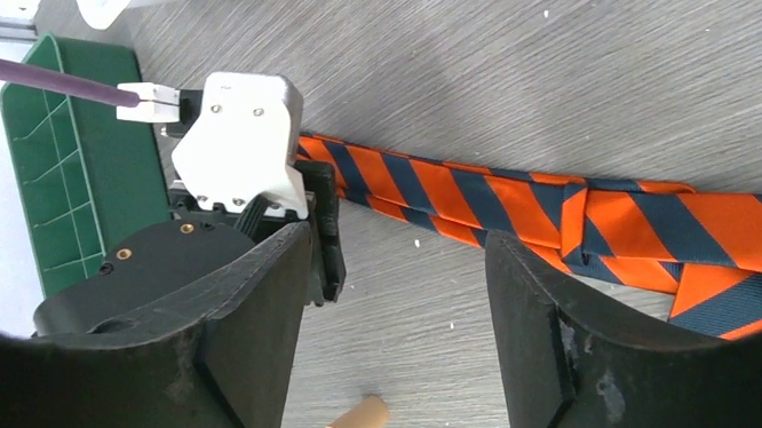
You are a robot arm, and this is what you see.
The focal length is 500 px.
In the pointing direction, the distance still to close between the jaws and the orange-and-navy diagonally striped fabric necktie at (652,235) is 5.2 cm.
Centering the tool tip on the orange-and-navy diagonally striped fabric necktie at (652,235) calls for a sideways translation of 12.4 cm right.
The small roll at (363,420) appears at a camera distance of 38.0 cm.
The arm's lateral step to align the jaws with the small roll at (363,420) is 2.9 cm left.
